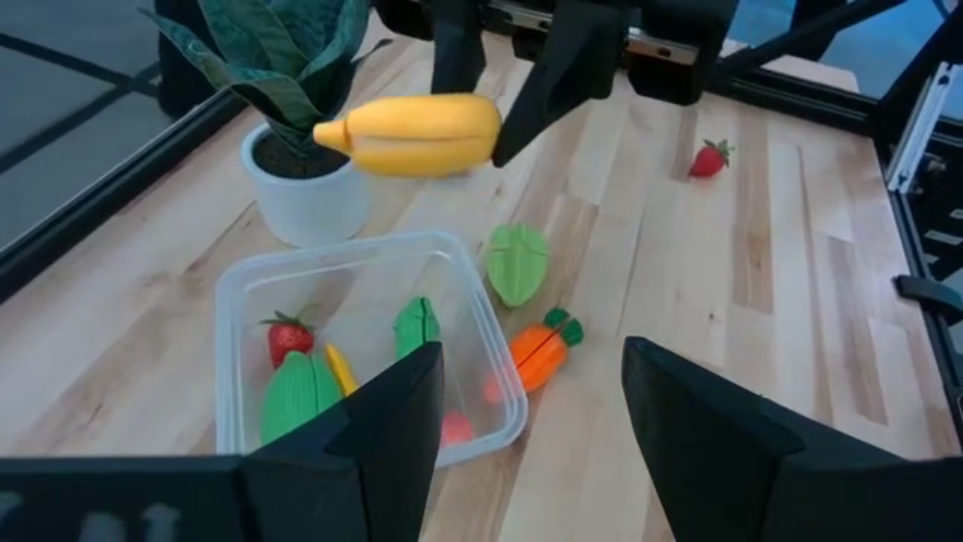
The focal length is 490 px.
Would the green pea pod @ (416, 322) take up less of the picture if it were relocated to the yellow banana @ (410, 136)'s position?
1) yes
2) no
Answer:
2
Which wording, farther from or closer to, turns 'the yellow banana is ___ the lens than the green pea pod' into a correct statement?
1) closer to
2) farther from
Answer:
1
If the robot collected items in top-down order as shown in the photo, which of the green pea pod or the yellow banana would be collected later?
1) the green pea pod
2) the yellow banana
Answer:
1
